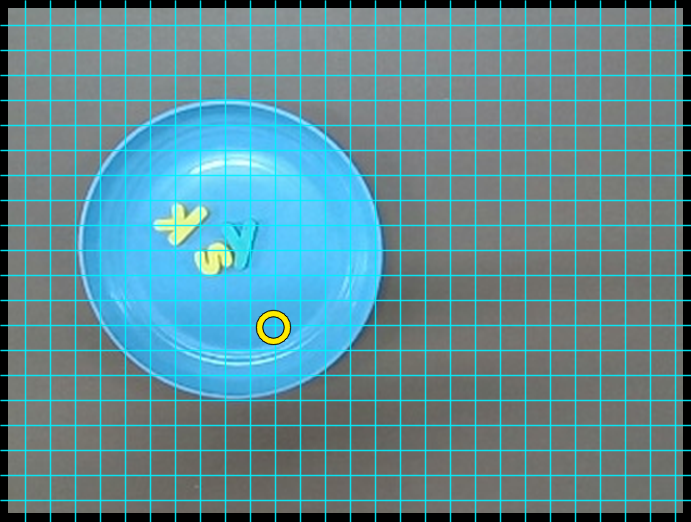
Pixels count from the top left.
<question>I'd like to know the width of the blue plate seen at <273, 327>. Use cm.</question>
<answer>19.9</answer>
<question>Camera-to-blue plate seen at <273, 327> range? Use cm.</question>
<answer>55.6</answer>
